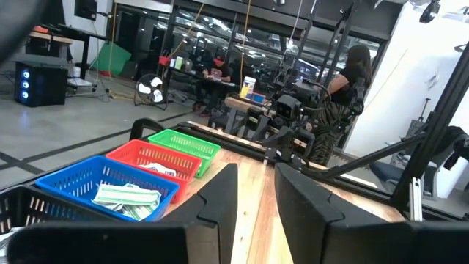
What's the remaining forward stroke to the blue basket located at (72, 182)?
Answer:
Something like 8.0 inches.
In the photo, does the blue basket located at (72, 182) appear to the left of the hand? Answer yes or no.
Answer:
Yes.
